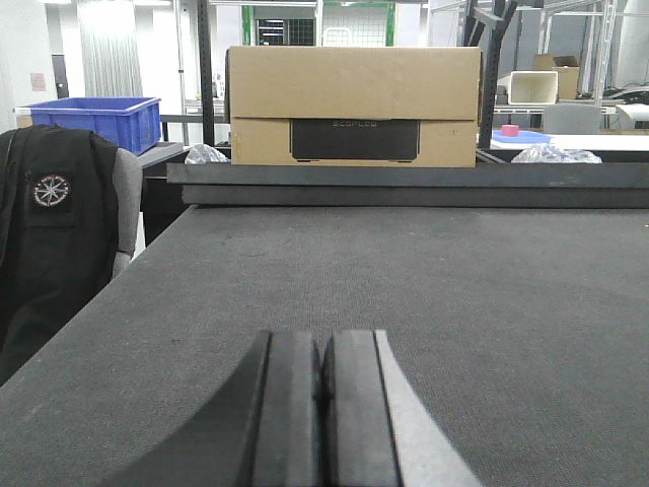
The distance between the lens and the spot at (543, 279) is 60.6 centimetres.
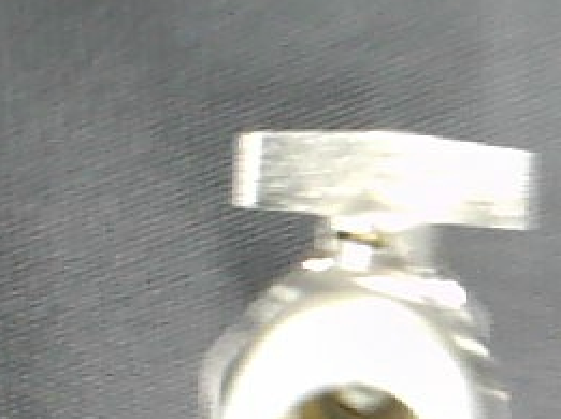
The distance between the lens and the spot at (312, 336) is 14.0 centimetres.
